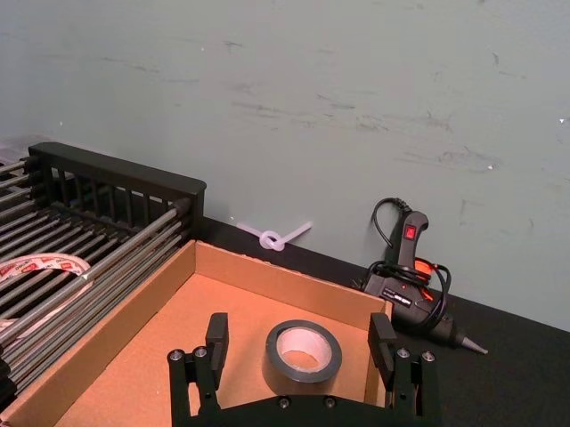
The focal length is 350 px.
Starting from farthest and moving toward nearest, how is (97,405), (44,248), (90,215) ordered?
1. (90,215)
2. (44,248)
3. (97,405)

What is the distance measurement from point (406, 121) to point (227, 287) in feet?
0.79

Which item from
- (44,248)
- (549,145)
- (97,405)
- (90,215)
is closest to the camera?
(97,405)

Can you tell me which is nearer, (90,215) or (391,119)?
(391,119)

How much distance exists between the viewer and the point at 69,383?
8.93 inches

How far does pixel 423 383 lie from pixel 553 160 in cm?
26.3

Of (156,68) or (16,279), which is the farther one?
(156,68)

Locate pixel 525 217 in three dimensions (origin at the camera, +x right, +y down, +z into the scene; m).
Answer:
(0.226, -0.001, 0.328)

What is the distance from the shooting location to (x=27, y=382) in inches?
8.22

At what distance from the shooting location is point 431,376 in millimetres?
145

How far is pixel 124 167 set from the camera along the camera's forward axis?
37.8cm

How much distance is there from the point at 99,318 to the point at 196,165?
23.9cm

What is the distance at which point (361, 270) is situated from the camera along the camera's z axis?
16.36 inches

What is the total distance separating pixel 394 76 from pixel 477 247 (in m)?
0.19

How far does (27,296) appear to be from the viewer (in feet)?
0.99

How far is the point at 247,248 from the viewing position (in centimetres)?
43.0

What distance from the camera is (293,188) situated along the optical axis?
0.41 metres

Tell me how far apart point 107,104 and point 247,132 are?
20.9cm

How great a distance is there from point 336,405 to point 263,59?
333mm

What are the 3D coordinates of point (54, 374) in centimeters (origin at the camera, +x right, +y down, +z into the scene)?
(-14.3, 9.6, 21.3)

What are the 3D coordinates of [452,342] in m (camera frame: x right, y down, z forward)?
(0.152, 0.114, 0.320)

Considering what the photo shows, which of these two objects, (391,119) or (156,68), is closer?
(391,119)

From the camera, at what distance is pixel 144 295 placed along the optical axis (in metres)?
0.29
